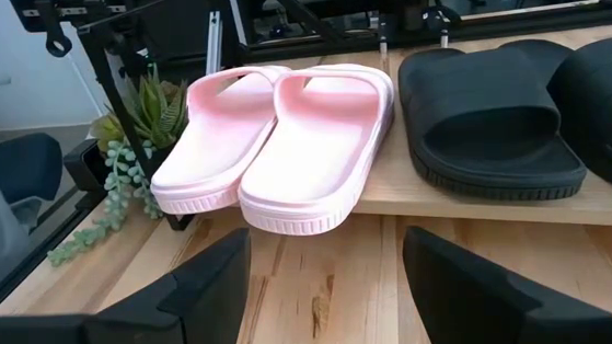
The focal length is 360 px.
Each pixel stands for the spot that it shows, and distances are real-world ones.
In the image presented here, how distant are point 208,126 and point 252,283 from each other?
0.143 meters

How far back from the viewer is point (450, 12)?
0.678 meters

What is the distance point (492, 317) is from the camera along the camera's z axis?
0.066 meters

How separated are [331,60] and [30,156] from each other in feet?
3.823

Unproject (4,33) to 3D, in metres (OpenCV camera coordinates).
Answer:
(-2.034, -0.934, 2.355)

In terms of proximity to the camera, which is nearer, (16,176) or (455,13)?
(455,13)

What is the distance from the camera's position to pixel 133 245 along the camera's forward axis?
0.320 meters

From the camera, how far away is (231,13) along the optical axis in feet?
2.366

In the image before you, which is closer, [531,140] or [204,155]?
[531,140]

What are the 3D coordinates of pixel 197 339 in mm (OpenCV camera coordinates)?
(-20, 31, 64)

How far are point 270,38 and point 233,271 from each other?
79.3 centimetres

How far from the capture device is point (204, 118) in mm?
319

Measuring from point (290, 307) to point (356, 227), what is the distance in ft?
0.300

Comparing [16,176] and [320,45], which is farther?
[16,176]

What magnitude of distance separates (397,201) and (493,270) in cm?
17.5

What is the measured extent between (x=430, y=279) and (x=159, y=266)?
0.856 ft

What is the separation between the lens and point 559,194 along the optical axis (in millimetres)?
217

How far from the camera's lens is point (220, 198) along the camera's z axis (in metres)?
0.248

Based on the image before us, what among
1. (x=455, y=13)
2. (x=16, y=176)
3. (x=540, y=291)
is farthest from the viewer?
(x=16, y=176)

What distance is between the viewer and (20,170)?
3.854 ft

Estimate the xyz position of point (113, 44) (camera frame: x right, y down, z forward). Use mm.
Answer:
(-135, -89, 246)

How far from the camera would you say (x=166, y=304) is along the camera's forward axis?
6.1cm

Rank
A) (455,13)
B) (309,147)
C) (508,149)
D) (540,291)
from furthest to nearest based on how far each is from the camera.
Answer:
(455,13) > (309,147) > (508,149) > (540,291)
